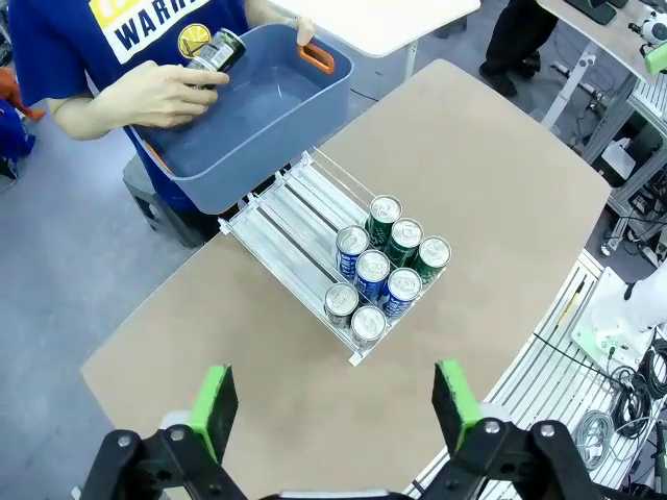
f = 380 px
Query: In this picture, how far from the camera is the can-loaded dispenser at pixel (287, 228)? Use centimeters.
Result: 73.1 centimeters.
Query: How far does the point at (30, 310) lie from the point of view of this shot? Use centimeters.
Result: 155.0 centimeters.
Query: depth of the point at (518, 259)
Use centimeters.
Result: 71.1 centimeters.
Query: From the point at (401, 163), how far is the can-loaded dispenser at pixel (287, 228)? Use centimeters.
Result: 28.7 centimeters.
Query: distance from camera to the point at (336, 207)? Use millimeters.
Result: 749 millimeters.
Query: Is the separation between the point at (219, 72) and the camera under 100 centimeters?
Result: Yep.
